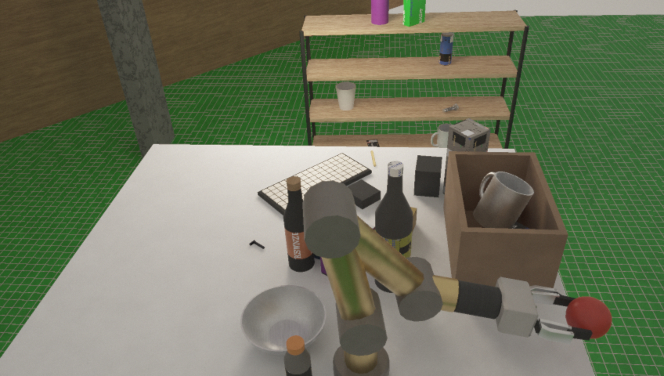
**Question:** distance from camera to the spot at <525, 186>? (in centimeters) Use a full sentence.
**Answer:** Seen from the camera, the spot at <525, 186> lies at a depth of 115.1cm.

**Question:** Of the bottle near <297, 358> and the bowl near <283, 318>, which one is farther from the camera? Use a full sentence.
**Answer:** Ranking the bowl near <283, 318> and the bottle near <297, 358> by depth, the farther comes out as the bowl.

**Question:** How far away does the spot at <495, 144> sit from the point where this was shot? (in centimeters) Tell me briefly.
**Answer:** The spot at <495, 144> sits 251.7cm from the camera.

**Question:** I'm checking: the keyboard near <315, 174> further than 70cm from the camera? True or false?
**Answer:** true

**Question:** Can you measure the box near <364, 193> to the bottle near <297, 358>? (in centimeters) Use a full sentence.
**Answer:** distance from the box near <364, 193> to the bottle near <297, 358> is roughly 59.5cm

